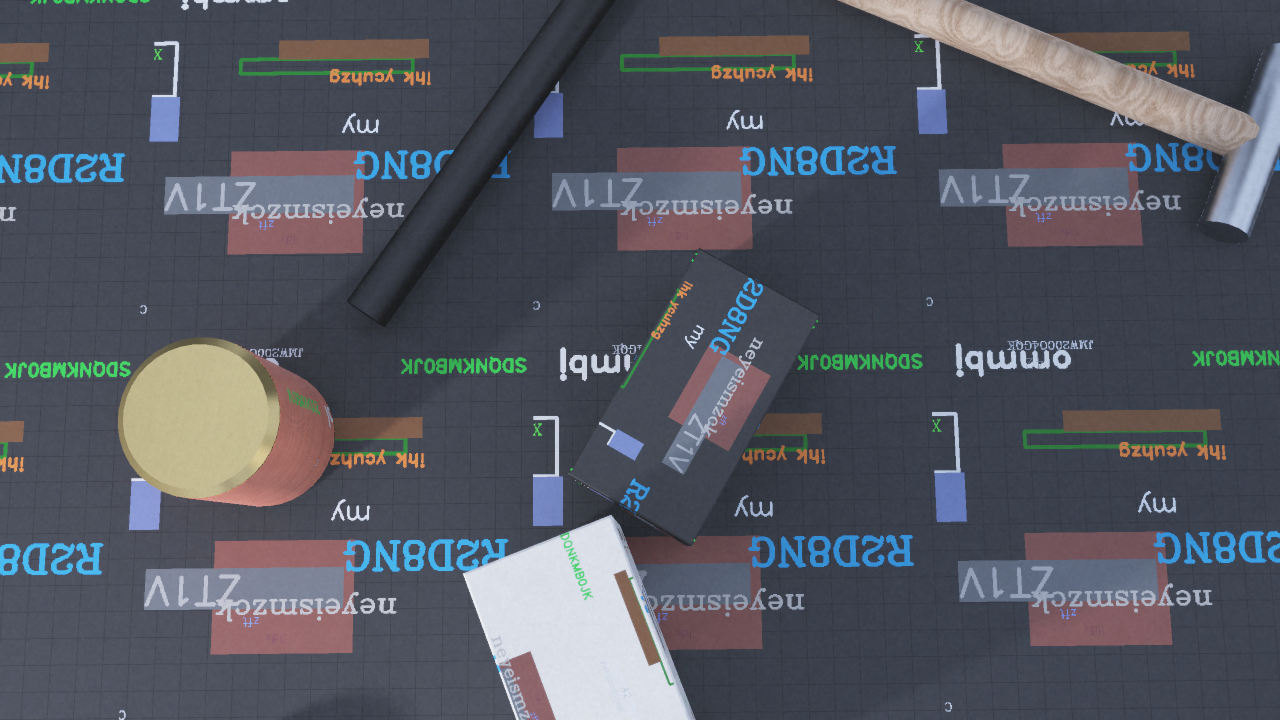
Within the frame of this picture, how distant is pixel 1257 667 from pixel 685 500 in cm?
32.3

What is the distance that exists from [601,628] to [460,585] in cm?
22.1

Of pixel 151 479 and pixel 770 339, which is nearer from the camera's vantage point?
pixel 151 479

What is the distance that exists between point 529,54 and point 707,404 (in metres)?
0.23

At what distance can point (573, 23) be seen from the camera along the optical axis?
2.227 feet

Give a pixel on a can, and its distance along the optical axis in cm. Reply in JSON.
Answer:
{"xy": [224, 425], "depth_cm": 56.0}

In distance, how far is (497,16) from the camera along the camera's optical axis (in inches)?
27.79

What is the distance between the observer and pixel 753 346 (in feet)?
1.97

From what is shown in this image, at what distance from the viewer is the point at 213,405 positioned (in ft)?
1.84

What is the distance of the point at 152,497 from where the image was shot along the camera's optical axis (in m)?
0.66

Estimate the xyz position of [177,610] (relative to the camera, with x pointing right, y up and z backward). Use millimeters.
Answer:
(-245, -133, -655)

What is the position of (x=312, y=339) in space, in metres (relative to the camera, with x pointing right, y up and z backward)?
(-0.180, 0.011, -0.677)

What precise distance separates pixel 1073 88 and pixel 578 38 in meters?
0.28

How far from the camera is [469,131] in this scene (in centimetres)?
67.4

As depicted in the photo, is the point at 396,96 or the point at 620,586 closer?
the point at 620,586

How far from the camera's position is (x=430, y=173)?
0.69m

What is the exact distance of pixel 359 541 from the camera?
2.167ft

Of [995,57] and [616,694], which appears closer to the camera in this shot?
[616,694]
